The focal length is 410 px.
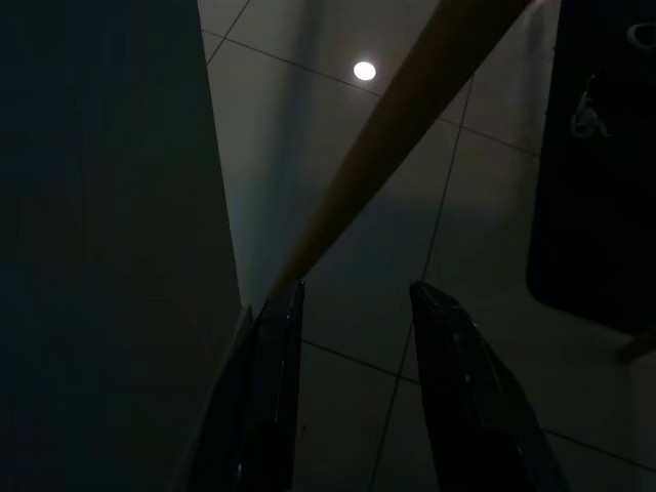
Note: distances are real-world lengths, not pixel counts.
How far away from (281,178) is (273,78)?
251 mm

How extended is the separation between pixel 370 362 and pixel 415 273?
199 mm

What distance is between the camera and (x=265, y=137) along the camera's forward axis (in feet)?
2.811

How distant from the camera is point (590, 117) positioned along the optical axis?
977mm

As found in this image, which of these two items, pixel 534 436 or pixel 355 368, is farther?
pixel 355 368

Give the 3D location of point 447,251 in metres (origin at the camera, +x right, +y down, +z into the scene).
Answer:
(0.242, 0.003, 0.840)

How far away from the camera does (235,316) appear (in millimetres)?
628

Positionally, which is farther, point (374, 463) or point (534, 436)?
point (374, 463)

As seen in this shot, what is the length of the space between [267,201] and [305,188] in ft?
0.279

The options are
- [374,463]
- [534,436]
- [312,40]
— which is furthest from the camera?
[312,40]

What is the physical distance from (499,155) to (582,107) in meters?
0.257

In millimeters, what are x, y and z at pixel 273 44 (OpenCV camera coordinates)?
(-130, -475, 940)

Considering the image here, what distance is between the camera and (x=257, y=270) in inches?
29.95

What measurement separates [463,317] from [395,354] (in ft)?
2.259

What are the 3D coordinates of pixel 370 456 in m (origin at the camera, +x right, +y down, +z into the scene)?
(0.068, 0.341, 0.677)

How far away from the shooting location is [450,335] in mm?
83

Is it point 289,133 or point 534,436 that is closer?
point 534,436

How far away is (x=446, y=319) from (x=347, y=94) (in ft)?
3.001

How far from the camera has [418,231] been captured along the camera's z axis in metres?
0.847

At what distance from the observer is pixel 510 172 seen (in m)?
0.932

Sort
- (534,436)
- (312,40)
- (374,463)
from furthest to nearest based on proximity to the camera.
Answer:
1. (312,40)
2. (374,463)
3. (534,436)

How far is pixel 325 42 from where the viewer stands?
968 mm

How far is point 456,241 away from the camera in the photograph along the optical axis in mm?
852
